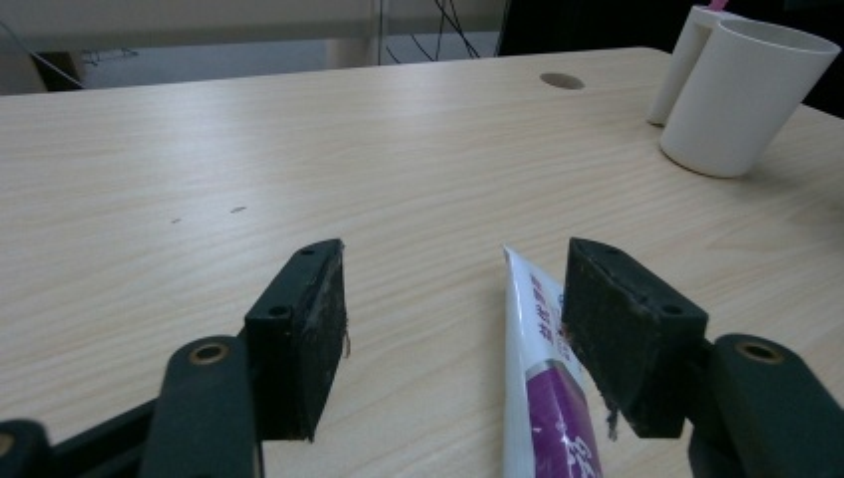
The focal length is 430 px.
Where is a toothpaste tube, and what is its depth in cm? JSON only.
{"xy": [550, 437], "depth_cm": 13.3}
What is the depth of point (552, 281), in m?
0.213
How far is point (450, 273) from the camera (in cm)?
22.6
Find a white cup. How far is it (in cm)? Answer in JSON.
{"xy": [745, 70], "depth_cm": 28.6}
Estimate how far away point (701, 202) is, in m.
0.307
